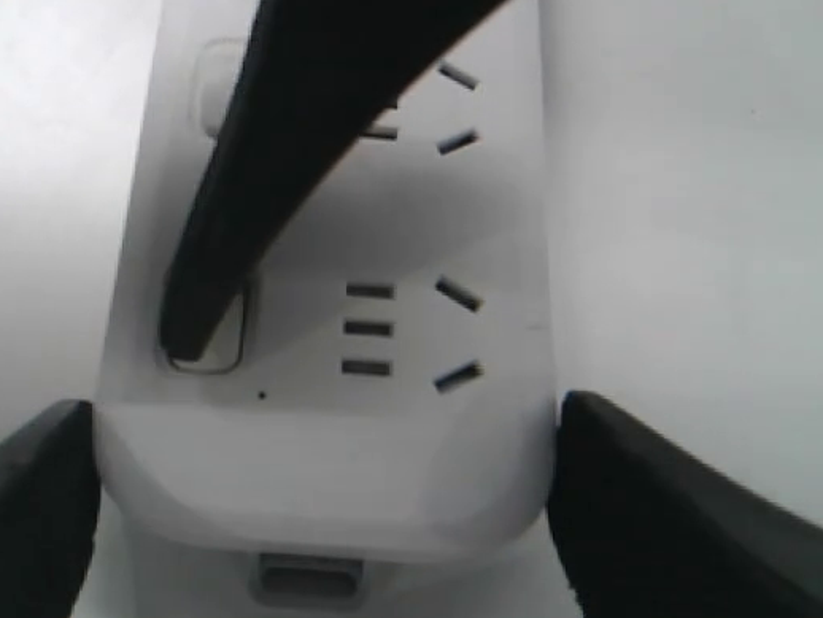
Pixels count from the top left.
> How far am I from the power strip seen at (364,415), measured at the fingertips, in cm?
2.1 cm
